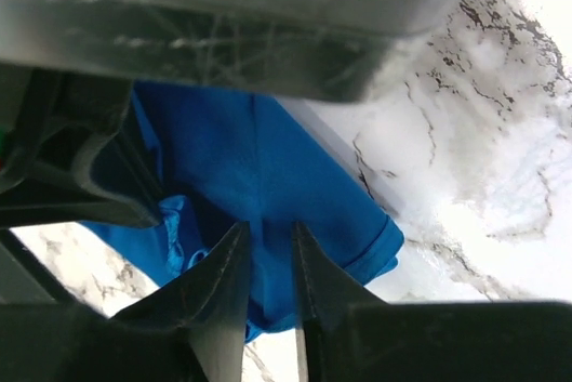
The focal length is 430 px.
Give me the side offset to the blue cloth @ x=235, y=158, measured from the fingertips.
left 0.014 metres
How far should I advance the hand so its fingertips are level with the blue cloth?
0.033 metres
